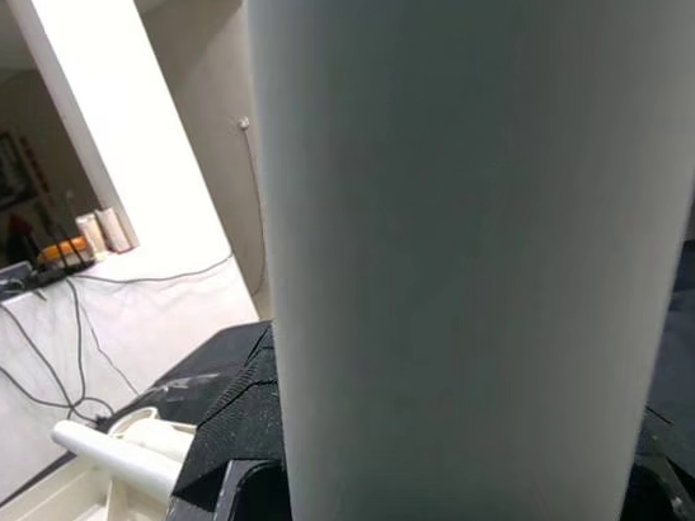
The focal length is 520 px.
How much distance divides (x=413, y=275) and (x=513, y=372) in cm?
1.4

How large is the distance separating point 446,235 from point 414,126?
10 mm

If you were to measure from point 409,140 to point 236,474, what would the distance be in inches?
1.76

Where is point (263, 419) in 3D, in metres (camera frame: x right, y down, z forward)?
(-0.011, 0.021, 0.069)

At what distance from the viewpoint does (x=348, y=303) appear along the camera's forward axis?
51 millimetres

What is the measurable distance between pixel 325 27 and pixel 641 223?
3.4 centimetres

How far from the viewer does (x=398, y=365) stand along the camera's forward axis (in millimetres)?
52

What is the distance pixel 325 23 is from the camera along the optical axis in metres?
0.043

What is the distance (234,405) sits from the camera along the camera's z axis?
2.87 inches

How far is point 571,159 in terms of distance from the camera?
43 millimetres

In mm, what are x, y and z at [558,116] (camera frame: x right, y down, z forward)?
(18, -12, 42)

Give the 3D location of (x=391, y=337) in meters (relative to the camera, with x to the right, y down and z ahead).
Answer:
(0.005, 0.008, 0.051)

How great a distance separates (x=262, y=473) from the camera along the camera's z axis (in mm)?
63

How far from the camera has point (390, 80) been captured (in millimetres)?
43

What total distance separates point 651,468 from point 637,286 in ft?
0.096

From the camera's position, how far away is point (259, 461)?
6.4cm

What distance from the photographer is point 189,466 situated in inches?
2.57
